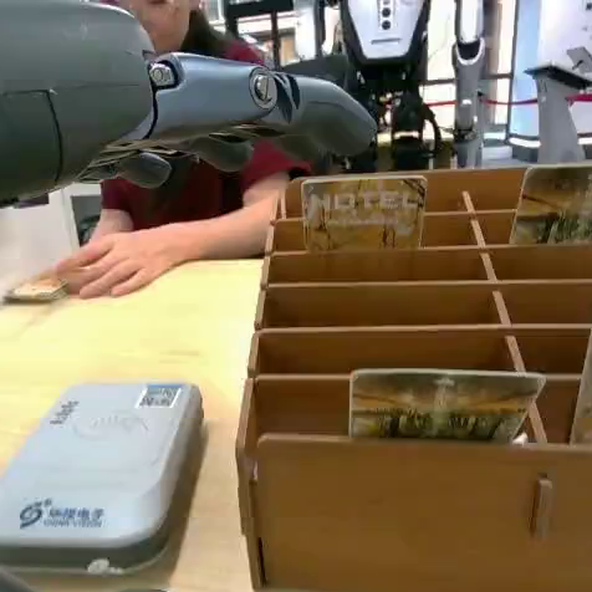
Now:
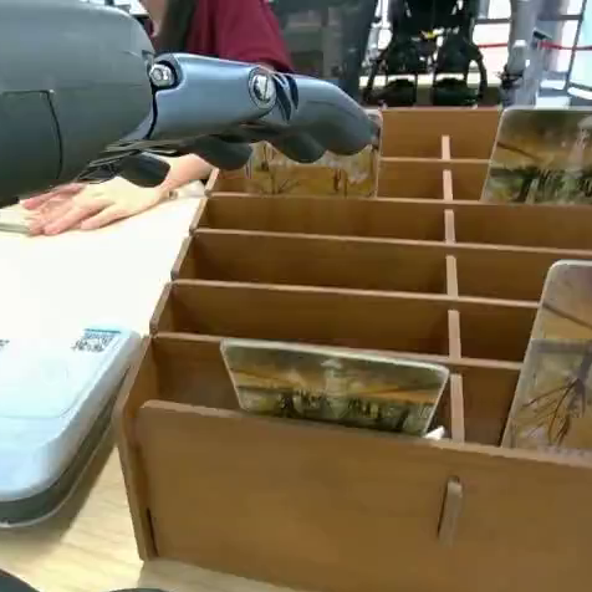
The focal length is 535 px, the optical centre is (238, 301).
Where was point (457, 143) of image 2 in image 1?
[476, 197]
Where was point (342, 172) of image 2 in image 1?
[390, 227]
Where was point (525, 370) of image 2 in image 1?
[584, 379]
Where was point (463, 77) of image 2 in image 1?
[418, 134]
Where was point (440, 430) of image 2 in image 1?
[524, 436]
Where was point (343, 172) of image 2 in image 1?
[391, 227]
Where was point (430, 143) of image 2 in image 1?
[450, 198]
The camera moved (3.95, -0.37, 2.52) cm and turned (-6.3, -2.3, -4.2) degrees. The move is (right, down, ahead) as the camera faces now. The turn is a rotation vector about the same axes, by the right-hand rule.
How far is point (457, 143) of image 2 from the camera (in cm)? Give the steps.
Same point in image 1: (476, 197)
Lens distortion: small
Corrected for the turn = (476, 197) rotated by (6.3, 2.3, 4.2) degrees = (519, 151)
Shift in x = 519 - 457 = 62 px
Pixels from centre = 519 - 238 = 281 px
Depth = (focal length * move right - pixels from centre * move ahead) / shift = (535 * 3.95 - 281 * 2.52) / 62 = (2113.25 - 708.12) / 62 = 1405.13 / 62 = 22.7 cm
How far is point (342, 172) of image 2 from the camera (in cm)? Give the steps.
Same point in image 1: (390, 227)
Lens distortion: small
Corrected for the turn = (390, 227) rotated by (6.3, 2.3, 4.2) degrees = (424, 177)
Shift in x = 424 - 342 = 82 px
Pixels from centre = 424 - 238 = 186 px
Depth = (focal length * move right - pixels from centre * move ahead) / shift = (535 * 3.95 - 186 * 2.52) / 82 = (2113.25 - 468.72) / 82 = 1644.53 / 82 = 20.1 cm
